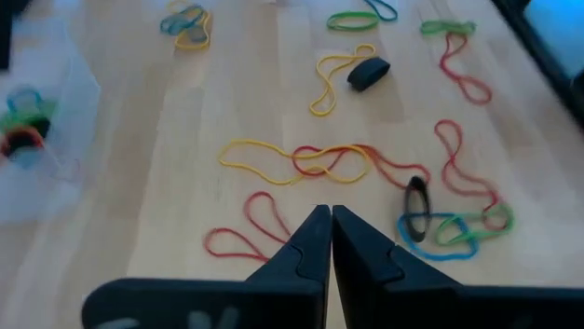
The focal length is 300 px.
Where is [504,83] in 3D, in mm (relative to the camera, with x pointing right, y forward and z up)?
(259, 364, 99)

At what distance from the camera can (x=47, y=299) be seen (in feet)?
0.808

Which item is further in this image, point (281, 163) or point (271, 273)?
point (281, 163)

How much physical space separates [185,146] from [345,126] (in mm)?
175

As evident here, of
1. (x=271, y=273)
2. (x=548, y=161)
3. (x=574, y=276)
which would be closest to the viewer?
(x=271, y=273)

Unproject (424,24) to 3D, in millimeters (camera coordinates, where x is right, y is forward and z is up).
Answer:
(187, 425, 198)

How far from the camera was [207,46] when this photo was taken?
1.348 ft

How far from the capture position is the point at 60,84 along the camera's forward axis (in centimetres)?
37.6

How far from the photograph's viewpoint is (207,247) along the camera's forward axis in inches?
10.50

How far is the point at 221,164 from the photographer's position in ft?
1.021

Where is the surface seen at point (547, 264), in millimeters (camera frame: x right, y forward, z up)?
(217, 252, -85)

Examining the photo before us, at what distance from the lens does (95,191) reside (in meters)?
0.298

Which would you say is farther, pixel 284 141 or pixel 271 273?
pixel 284 141

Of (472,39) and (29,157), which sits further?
(472,39)

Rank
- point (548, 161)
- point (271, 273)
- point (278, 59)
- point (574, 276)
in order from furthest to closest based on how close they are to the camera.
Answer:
point (278, 59) → point (548, 161) → point (574, 276) → point (271, 273)

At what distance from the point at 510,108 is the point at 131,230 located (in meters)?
0.424

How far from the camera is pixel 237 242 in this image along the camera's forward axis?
0.268m

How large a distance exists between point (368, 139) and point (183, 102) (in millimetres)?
218

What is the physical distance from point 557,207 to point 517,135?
84 millimetres

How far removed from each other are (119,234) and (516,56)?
19.98 inches

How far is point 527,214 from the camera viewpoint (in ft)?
0.906

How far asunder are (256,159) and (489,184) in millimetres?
233

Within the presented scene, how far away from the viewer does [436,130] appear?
329mm
